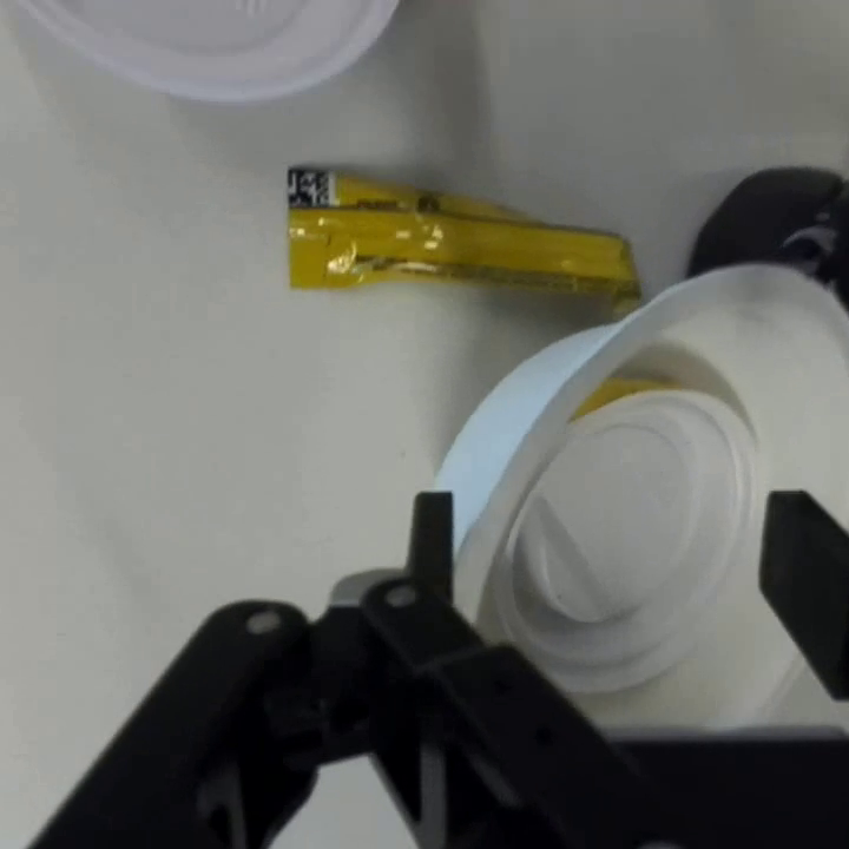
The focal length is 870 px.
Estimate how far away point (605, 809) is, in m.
0.075
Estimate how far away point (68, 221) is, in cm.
20.8
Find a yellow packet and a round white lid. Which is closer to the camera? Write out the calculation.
Yellow packet: pixel (376, 231), depth ≈ 22.7 cm
Round white lid: pixel (230, 51), depth ≈ 18.7 cm
Depths: 18.7 < 22.7
Closer: round white lid
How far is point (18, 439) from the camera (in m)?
0.218
